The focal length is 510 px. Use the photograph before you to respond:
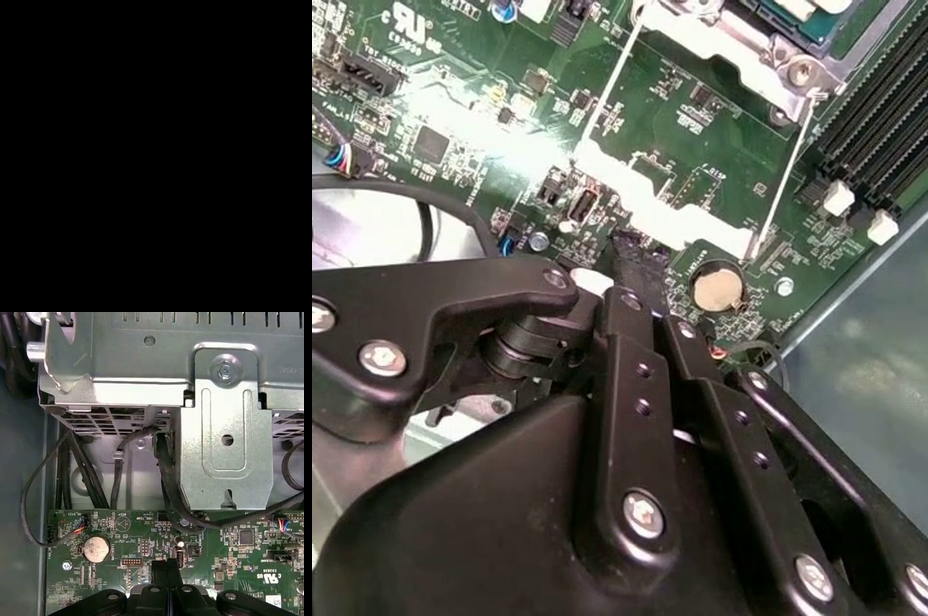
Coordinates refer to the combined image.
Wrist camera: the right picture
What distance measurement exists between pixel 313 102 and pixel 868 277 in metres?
0.215

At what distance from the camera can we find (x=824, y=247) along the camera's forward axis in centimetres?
20.3

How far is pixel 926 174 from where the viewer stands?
0.186 metres

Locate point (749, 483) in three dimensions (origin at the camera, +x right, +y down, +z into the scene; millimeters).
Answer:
(20, 27, 79)

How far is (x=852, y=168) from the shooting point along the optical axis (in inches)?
7.10

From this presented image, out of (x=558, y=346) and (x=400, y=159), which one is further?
(x=400, y=159)

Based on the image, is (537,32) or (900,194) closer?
(537,32)

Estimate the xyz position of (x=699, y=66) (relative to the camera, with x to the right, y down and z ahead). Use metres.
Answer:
(0.026, -0.079, 0.167)

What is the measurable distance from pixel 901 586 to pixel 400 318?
87 millimetres

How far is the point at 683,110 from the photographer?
0.574ft

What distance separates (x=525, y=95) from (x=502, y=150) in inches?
0.85

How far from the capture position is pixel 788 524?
75mm

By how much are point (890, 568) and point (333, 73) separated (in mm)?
205

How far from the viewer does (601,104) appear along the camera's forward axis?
0.561ft

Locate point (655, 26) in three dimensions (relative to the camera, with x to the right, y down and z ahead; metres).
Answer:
(0.011, -0.087, 0.157)

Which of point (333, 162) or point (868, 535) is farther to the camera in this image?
point (333, 162)

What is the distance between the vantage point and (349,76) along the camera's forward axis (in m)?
0.160

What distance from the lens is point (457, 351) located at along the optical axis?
0.098 m

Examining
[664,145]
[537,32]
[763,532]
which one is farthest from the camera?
[664,145]

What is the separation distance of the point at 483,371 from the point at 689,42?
0.117m

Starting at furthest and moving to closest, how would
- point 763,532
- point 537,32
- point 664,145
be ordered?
point 664,145 → point 537,32 → point 763,532

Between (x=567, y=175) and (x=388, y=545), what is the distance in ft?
0.509

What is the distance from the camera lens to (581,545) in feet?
0.202
